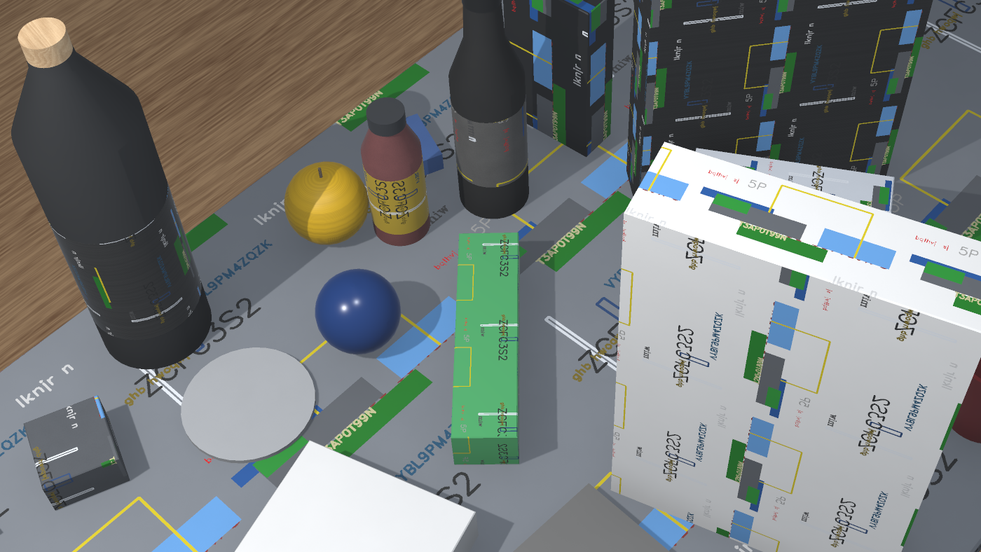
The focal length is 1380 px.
Operator: Looking at this photo, what's the depth of the surface at (398, 495)? Answer in mm.
Robot: 964 mm.
Operator: How far is the ball at pixel (357, 311) to the coaster at pixel (248, 405)? Answer in mm.
Robot: 114 mm.
Operator: If I'm looking through this camera, how far away is the box at pixel (76, 452)? Answer in mm.
Robot: 1002 mm.
Operator: In terms of distance from the camera, does the coaster at pixel (248, 405) exceed the surface at (701, 160)?
Robot: Yes.
Operator: Please estimate how far the surface at (398, 495) lies from the bottle at pixel (108, 202). Answer in mm.
Robot: 284 mm.
Operator: what is distance of the surface at (862, 270) to the camera
Answer in mm.
Robot: 725 mm.
Operator: depth from camera for the bottle at pixel (108, 202)
Answer in mm.
Robot: 936 mm.
Operator: Find which of the surface at (321, 116) and the ball at pixel (357, 311) lies farther from the camera.
Robot: The surface at (321, 116).
